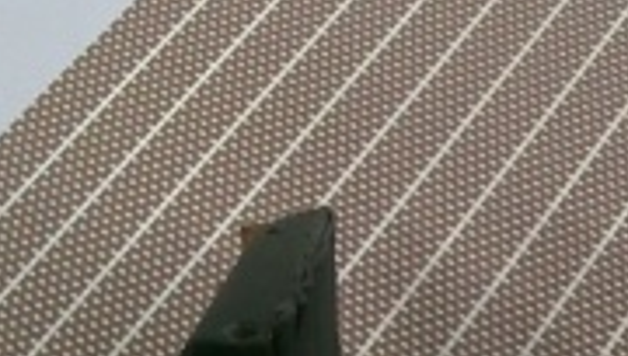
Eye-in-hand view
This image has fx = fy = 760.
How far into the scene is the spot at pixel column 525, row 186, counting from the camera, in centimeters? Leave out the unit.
15.5

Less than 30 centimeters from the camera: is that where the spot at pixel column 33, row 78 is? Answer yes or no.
yes

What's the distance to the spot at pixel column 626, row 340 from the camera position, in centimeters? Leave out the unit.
14.2

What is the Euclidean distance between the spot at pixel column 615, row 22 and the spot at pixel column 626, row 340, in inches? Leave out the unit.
2.8

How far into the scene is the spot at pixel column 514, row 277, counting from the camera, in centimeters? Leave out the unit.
14.9

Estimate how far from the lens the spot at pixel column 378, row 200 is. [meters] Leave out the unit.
0.158

